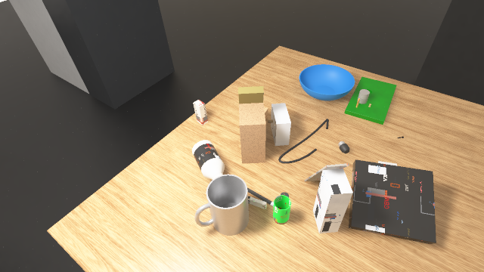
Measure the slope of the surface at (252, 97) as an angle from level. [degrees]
71°
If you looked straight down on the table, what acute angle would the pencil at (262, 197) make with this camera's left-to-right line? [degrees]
36°
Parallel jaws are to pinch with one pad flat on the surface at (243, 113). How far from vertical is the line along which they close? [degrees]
0°
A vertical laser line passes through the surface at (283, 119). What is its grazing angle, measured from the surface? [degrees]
88°
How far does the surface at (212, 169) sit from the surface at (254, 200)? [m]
0.128 metres
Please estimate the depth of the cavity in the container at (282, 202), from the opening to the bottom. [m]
0.055 metres
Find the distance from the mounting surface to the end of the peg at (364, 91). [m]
0.037 metres
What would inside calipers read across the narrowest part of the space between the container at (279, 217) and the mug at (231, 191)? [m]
0.056 metres
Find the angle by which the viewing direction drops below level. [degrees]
45°
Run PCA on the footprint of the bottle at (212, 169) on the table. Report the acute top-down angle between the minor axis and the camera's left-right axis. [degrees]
23°
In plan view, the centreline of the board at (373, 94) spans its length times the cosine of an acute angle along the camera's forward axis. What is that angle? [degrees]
32°
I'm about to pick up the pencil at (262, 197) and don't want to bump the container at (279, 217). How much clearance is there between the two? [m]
0.010 metres
